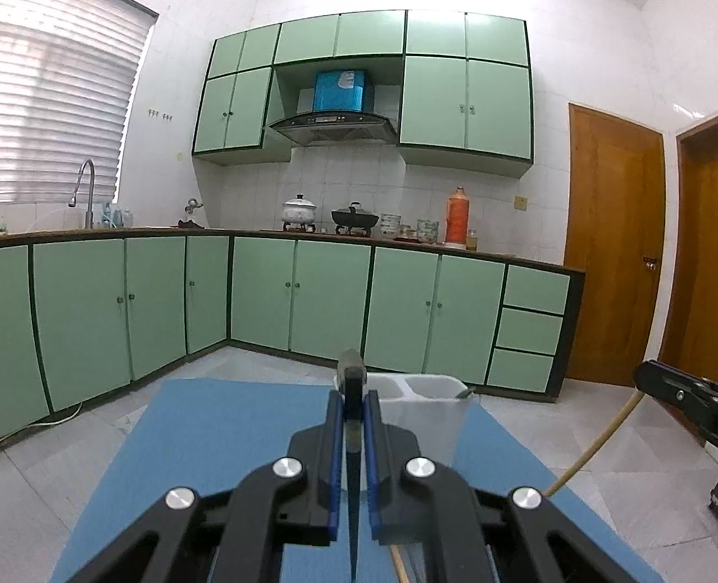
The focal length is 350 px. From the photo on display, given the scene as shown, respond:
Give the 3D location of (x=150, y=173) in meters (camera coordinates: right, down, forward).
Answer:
(-1.393, -0.826, 1.929)

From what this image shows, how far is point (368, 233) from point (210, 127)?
1.457 metres

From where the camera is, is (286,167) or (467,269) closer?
(467,269)

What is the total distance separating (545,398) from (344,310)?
1.302 metres

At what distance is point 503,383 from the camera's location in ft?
5.901

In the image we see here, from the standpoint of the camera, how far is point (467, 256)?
1772 millimetres

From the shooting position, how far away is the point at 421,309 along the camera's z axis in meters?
1.873

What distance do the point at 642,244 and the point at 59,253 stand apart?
3.430m

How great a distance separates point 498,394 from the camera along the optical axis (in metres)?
1.812

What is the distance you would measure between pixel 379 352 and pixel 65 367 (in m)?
1.638

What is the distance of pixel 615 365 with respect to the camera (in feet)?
6.851

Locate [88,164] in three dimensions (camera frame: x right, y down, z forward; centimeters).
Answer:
(-144.7, -72.6, 134.9)

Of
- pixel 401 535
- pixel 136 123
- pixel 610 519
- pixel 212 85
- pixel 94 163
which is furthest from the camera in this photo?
pixel 212 85

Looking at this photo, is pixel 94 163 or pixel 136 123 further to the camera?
pixel 136 123

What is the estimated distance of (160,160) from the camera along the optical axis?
1.990 meters

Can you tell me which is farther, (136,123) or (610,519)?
(136,123)

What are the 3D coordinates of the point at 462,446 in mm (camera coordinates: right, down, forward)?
(152, 223, 451)

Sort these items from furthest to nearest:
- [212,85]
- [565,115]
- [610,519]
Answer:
1. [212,85]
2. [565,115]
3. [610,519]

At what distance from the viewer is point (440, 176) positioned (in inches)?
89.90

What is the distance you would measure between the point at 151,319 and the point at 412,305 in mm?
1384

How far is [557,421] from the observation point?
4.991ft

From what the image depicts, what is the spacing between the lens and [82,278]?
3.552ft

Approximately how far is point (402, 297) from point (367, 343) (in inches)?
13.42
